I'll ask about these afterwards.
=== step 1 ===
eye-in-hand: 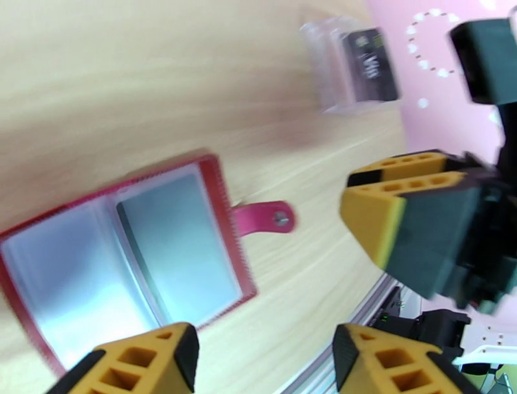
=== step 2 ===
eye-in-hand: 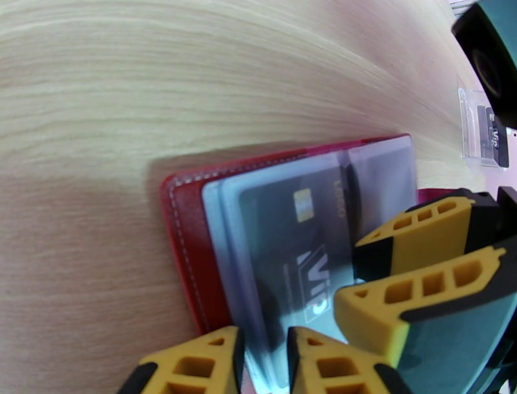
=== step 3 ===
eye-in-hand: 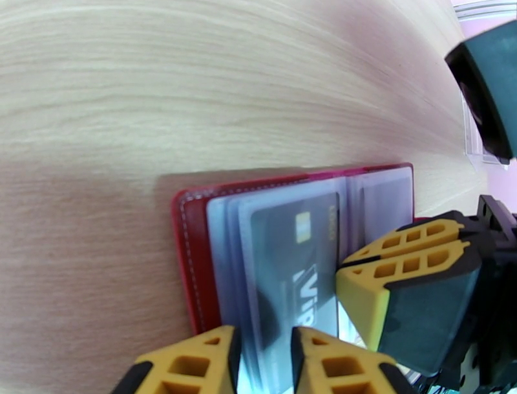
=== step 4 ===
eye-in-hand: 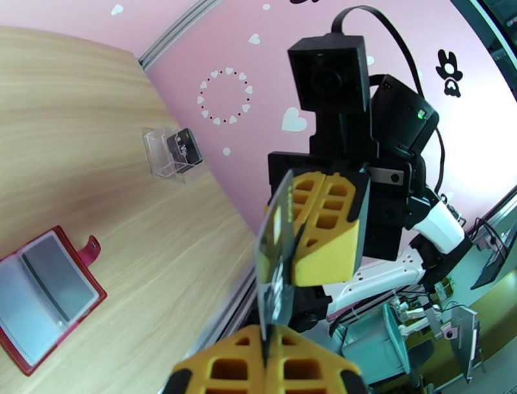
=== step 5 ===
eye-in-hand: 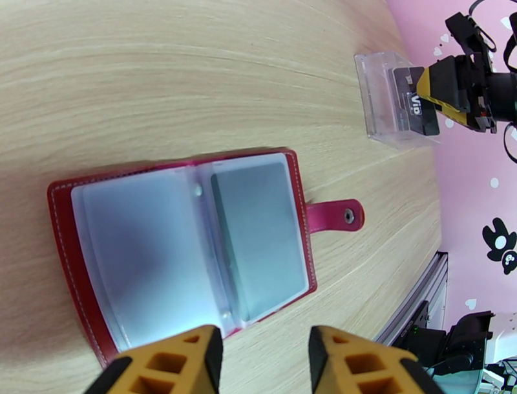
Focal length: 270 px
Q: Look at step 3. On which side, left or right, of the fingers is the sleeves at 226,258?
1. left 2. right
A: 1
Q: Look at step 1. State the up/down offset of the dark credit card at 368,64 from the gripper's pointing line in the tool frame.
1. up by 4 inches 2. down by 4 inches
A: 1
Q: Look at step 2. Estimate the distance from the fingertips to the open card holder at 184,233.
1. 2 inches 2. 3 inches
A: 1
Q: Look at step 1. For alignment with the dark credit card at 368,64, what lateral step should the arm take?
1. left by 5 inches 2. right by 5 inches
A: 2
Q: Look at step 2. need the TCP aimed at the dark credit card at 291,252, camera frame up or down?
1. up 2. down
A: 1
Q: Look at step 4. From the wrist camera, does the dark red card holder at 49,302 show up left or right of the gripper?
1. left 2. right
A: 1
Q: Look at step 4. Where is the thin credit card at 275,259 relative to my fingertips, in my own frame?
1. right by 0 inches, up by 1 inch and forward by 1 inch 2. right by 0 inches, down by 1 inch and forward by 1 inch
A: 1
